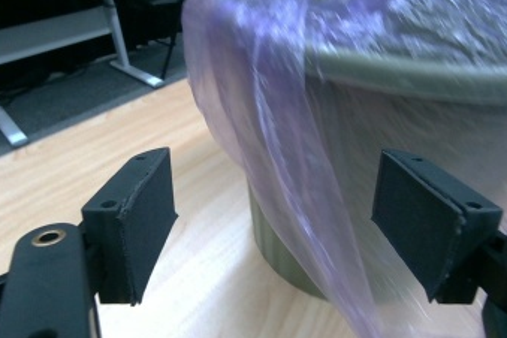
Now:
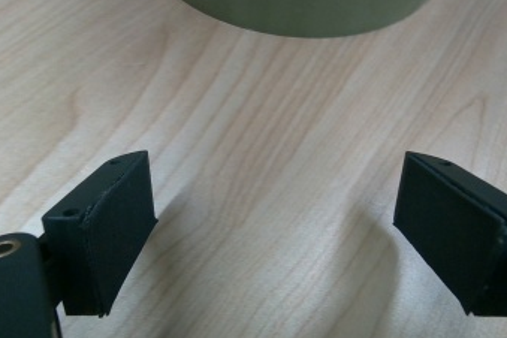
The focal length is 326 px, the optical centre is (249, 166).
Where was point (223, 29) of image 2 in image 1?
[301, 290]
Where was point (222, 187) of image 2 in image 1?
out of view
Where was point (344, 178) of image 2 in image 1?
out of view
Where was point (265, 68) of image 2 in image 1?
[326, 322]
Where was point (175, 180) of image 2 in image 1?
out of view
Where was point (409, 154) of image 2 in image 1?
on the gripper
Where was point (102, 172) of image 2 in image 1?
on the gripper
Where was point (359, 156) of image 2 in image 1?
out of view
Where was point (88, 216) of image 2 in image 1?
on the gripper
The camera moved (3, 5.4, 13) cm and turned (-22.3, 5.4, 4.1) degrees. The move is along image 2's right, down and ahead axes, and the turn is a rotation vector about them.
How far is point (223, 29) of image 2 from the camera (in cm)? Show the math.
In image 1: (301, 290)
Lens distortion: small
Corrected for the turn = (301, 290) rotated by (22.3, -5.4, -4.1) degrees = (271, 154)
Disparity in y = 154 - 29 = 125 px
Pixels from centre = 154 - 166 = -12 px
Depth = (focal length * move down - pixels from centre * move ahead) / disparity = (326 * 5.4 - (-12) * 13) / 125 = (1760.4 - (-156)) / 125 = 1916.4 / 125 = 15.3 cm
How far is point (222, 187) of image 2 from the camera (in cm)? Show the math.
In image 1: out of view, so can't triangulate
Estimated depth: about 11.1 cm
